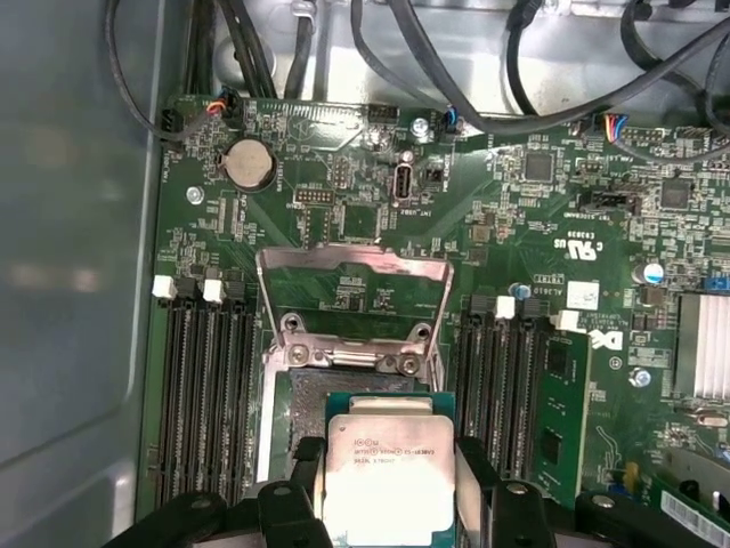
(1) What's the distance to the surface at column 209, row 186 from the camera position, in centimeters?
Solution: Its depth is about 19 centimeters.
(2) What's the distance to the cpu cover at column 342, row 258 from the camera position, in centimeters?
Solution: Its depth is about 19 centimeters.
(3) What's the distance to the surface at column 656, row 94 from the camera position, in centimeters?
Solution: Its depth is about 20 centimeters.
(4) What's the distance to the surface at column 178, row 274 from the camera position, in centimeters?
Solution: Its depth is about 19 centimeters.
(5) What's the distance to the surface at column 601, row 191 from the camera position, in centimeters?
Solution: Its depth is about 18 centimeters.
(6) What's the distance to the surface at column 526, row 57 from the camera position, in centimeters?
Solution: Its depth is about 20 centimeters.
